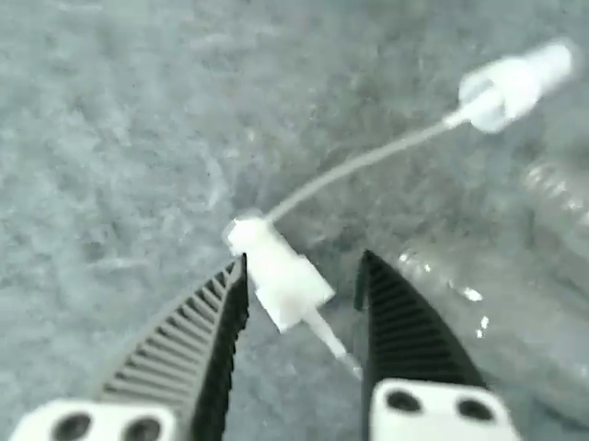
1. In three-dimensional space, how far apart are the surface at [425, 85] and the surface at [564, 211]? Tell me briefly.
Around 7.3 centimeters.
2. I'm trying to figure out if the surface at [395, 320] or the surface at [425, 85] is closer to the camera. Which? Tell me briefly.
The surface at [395, 320] is nearer the lens.
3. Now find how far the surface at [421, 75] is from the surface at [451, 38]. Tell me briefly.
Estimated: 1.7 centimeters.
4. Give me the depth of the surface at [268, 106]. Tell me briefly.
Roughly 14.9 centimeters.
